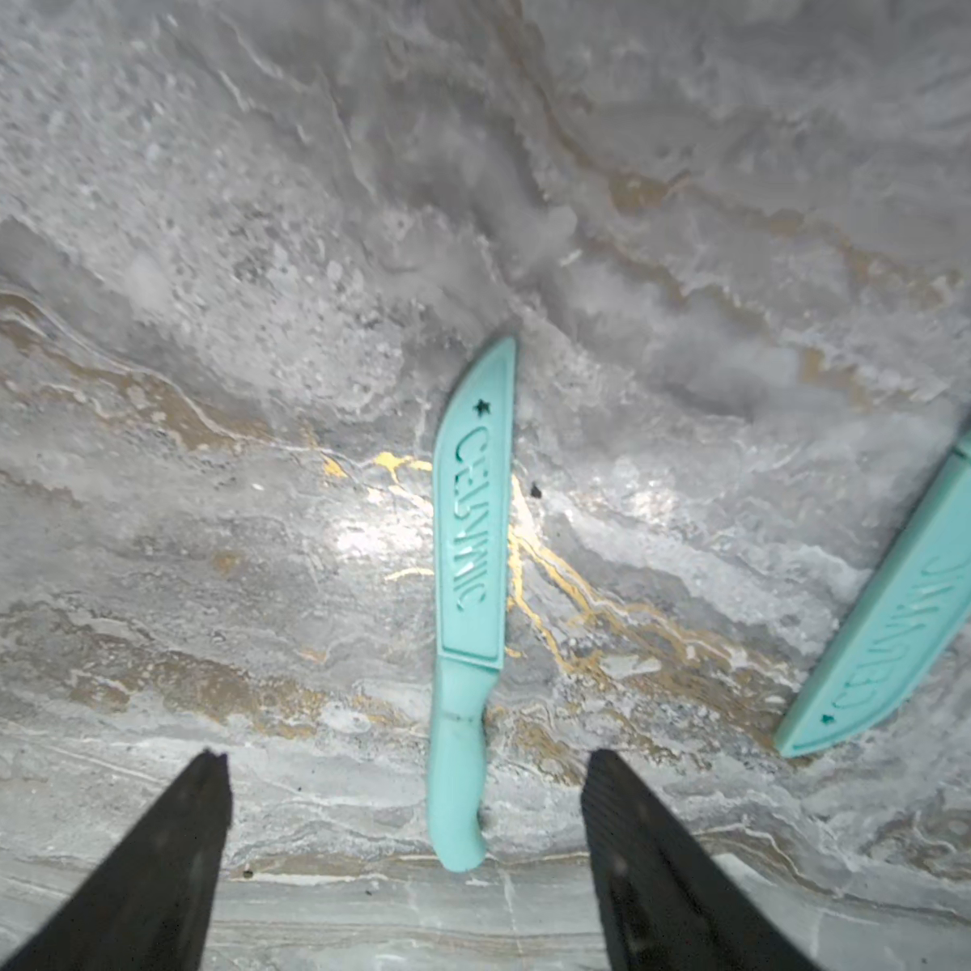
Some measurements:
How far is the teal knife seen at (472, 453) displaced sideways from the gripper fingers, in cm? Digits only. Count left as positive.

-1.4

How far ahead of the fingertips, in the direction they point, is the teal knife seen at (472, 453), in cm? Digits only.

5.7

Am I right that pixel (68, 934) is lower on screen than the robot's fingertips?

yes

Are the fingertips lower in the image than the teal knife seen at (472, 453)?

yes

